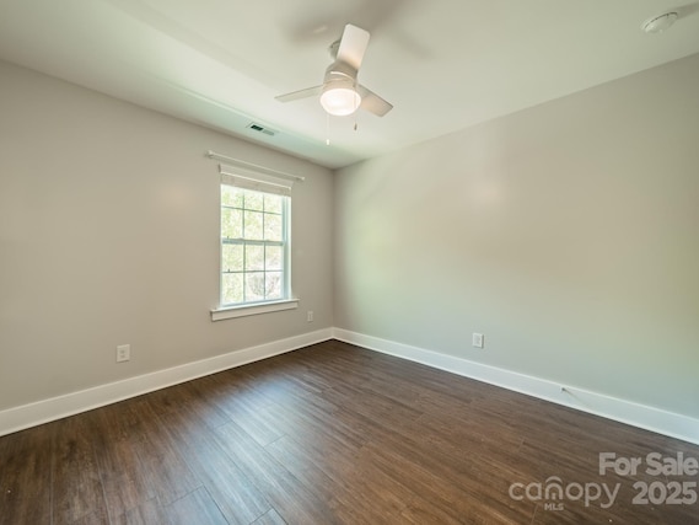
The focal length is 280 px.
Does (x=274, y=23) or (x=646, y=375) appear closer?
(x=274, y=23)

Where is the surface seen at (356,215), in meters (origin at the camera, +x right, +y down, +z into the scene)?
(0.08, -0.63, 3.83)

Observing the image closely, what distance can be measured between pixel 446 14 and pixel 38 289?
3.10 m

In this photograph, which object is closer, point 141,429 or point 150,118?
point 141,429

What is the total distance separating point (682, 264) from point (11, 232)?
175 inches

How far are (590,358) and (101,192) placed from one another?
4005 mm

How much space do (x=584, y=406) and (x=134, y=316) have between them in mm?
3670

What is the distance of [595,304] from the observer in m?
2.29

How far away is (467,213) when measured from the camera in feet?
9.52

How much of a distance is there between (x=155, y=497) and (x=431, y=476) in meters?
1.40

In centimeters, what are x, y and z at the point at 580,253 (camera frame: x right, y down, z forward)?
(178, -7, 233)

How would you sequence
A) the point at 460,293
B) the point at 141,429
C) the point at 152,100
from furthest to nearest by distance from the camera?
the point at 460,293 > the point at 152,100 > the point at 141,429

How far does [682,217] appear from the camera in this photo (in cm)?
200

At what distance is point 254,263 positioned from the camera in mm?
3257

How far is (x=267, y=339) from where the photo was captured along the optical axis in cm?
331

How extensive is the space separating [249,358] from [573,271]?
3.13 metres

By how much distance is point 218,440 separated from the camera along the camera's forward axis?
177 centimetres

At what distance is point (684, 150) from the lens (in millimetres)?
1990

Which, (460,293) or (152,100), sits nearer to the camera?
(152,100)

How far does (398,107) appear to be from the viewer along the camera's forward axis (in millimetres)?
2468

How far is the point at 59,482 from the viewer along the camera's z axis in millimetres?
1381

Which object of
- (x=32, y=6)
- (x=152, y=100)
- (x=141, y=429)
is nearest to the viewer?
(x=32, y=6)

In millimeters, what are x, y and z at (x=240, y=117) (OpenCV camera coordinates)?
(-1016, -1330, 2553)
